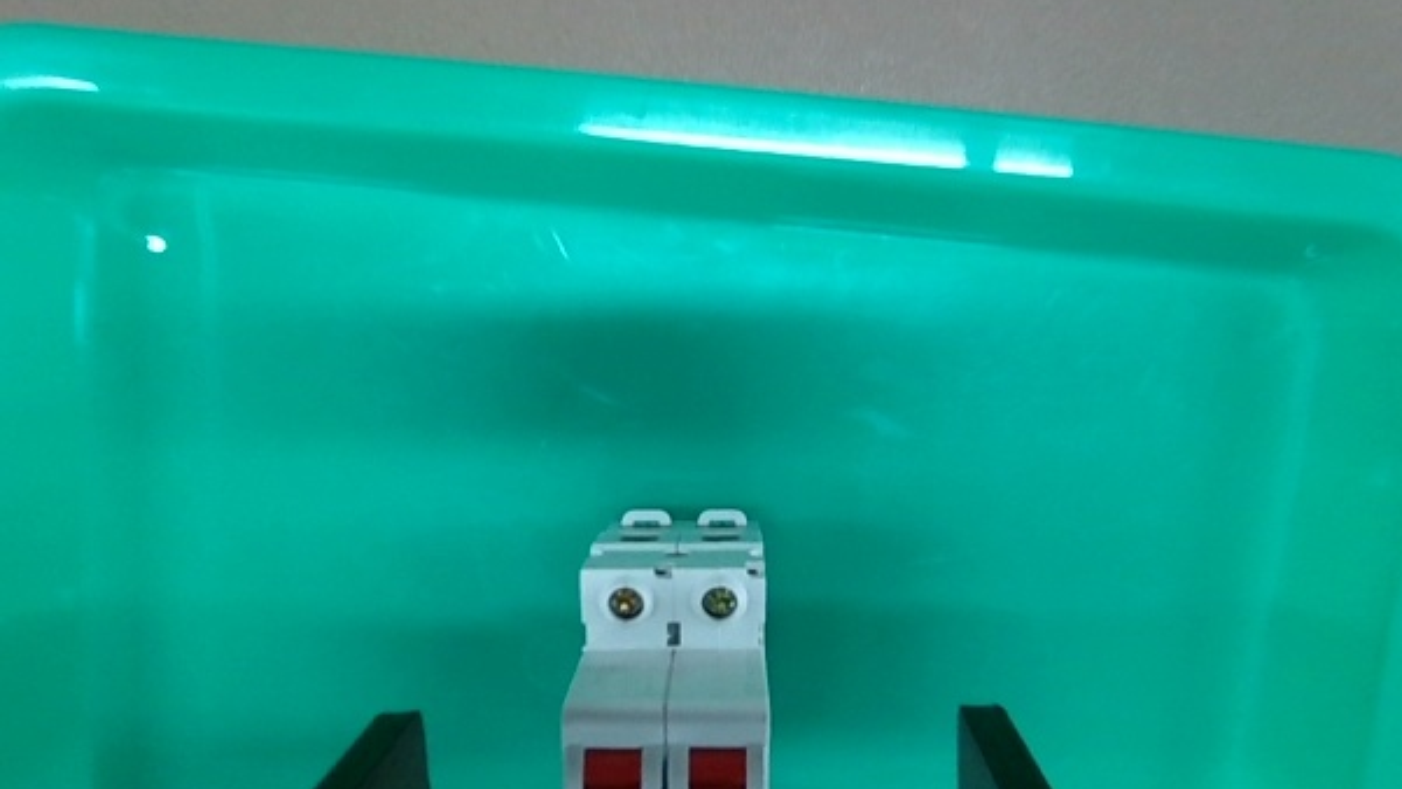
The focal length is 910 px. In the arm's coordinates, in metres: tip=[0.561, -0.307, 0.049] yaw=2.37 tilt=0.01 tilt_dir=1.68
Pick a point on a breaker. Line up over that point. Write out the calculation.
Breaker: pixel (670, 729)
Spot straight below the gripper: (692, 724)
Error right in the image ≈ -0.003 m
Error up in the image ≈ 0.004 m
Image right, in the arm's axes = (cos(yaw), sin(yaw)) = (cos(2.37), sin(2.37)) = (-0.717, 0.697)
Image up, in the arm's axes = (-sin(yaw), cos(yaw)) = (-0.697, -0.717)
Move = error right × image right + error up × image up = -0.003 × (-0.717, 0.697) + 0.004 × (-0.697, -0.717) = (-0.001, -0.005) m
New position = tip + move = (0.561, -0.307) + (-0.001, -0.005) = (0.560, -0.312) m
Distance to move = √((-0.001)² + (-0.005)²) = 0.005 m
Lined up already (within 0.02 m)? 0.005 < 0.02, so yes
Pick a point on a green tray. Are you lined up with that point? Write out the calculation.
Green tray: pixel (1216, 535)
Spot straight below the gripper: (692, 724)
Error right in the image ≈ 0.125 m
Error up in the image ≈ 0.018 m
Image right, in the arm's axes = (cos(yaw), sin(yaw)) = (cos(2.37), sin(2.37)) = (-0.717, 0.697)
Image up, in the arm's axes = (-sin(yaw), cos(yaw)) = (-0.697, -0.717)
Move = error right × image right + error up × image up = 0.125 × (-0.717, 0.697) + 0.018 × (-0.697, -0.717) = (-0.102, 0.074) m
New position = tip + move = (0.561, -0.307) + (-0.102, 0.074) = (0.459, -0.233) m
Distance to move = √((-0.102)² + 0.074²) = 0.126 m
Lined up (within 0.02 m)? 0.126 ≥ 0.02, so no
